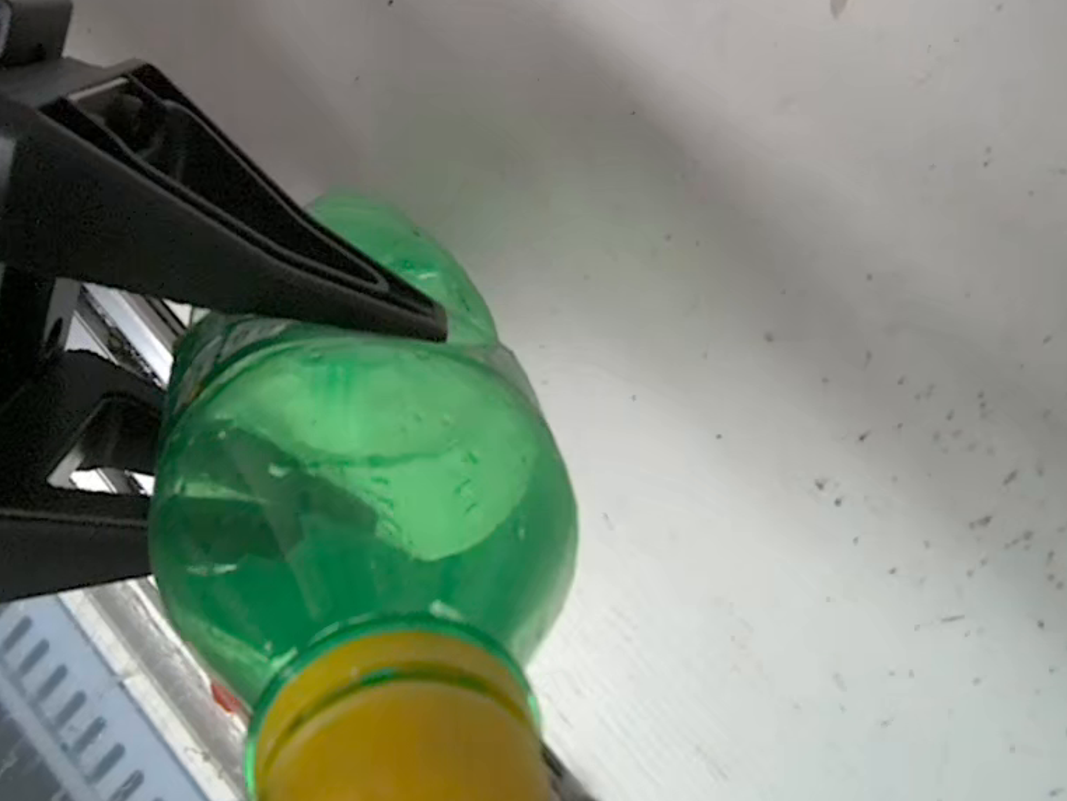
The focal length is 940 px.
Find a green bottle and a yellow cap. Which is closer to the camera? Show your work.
Green bottle: at (364, 499), depth ~ 12.0 cm
Yellow cap: at (402, 773), depth ~ 8.3 cm
Depths: 8.3 < 12.0
Answer: yellow cap
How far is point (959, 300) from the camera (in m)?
0.270
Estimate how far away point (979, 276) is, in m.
0.269
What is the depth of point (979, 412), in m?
0.268
